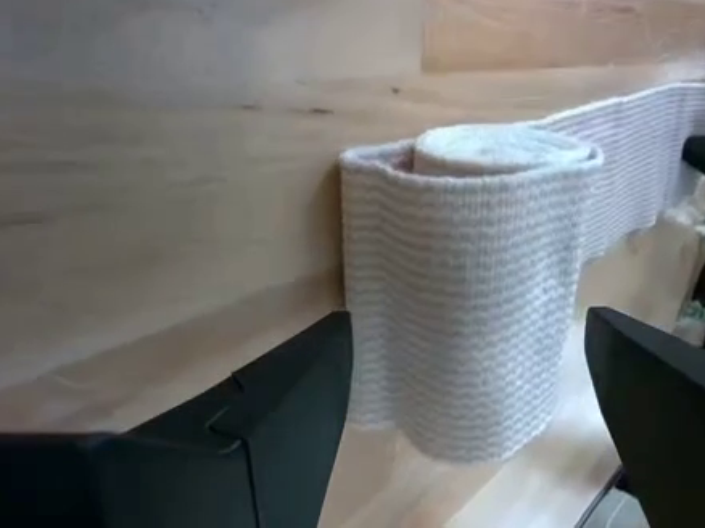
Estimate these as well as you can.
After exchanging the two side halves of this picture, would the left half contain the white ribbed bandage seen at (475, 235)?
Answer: yes
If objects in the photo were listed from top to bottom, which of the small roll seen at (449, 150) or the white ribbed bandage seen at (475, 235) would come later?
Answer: the white ribbed bandage
